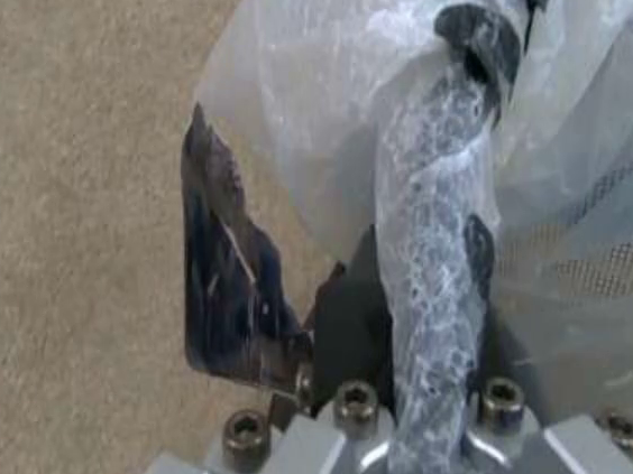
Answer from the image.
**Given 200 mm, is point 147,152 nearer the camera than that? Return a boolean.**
false

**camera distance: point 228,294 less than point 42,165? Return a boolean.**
true

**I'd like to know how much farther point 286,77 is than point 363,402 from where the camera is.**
35 mm

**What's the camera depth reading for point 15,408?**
327 mm

